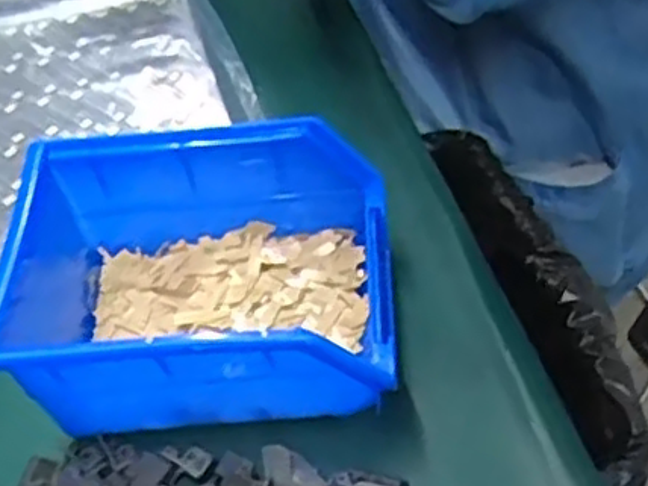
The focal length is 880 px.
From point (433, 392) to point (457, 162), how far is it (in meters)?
0.314

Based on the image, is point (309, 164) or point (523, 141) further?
point (523, 141)

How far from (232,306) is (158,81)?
157 millimetres

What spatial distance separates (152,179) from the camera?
0.378m

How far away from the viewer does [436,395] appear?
34.8 centimetres

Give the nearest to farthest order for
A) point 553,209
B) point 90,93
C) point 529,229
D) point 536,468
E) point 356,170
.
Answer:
point 536,468 < point 356,170 < point 90,93 < point 529,229 < point 553,209

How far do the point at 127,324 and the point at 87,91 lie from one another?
0.502ft

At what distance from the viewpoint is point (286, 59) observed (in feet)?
1.765

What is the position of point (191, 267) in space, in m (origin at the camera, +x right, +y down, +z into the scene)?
(-0.057, 0.011, 0.390)

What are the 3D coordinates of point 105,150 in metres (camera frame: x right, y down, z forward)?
(-0.085, -0.036, 0.360)

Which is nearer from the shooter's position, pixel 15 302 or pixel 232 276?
pixel 15 302

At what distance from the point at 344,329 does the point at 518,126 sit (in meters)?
0.345

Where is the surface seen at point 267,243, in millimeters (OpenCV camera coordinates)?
(-24, 0, 391)

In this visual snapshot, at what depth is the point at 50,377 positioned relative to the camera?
1.035ft

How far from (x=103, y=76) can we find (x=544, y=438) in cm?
30.1

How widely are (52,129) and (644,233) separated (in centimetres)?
50.5

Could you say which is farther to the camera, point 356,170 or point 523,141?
point 523,141

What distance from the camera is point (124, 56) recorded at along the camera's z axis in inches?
19.31

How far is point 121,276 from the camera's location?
0.399 meters

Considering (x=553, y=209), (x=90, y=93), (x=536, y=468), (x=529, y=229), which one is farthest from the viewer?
(x=553, y=209)

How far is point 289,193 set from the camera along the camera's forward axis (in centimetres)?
38.6

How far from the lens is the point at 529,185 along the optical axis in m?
0.644

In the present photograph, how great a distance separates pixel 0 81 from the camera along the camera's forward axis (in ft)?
1.602
